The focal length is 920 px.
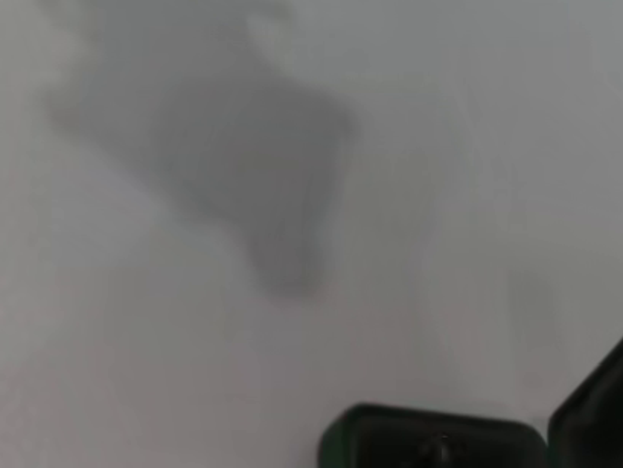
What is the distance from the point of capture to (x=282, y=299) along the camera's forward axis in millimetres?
233

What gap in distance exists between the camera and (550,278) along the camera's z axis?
11.11 inches

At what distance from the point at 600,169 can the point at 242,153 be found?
140mm

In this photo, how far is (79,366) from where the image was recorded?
0.201 m

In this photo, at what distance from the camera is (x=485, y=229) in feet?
0.919

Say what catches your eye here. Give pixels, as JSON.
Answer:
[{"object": "black glasses", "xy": [444, 464]}]

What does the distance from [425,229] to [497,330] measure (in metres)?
0.036

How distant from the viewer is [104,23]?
252 mm

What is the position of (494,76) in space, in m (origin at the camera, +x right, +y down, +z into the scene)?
(0.064, -0.055, 0.321)

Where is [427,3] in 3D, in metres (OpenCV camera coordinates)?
(0.041, -0.081, 0.323)

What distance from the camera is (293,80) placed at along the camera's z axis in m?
0.274

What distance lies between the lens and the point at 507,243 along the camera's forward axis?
0.282 metres

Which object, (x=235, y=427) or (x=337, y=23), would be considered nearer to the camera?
(x=235, y=427)

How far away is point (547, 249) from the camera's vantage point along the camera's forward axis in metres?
0.288

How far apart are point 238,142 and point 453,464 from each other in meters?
0.102

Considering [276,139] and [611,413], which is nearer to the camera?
[611,413]

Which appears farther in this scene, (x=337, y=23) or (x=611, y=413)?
(x=337, y=23)

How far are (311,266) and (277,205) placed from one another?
1.9 centimetres
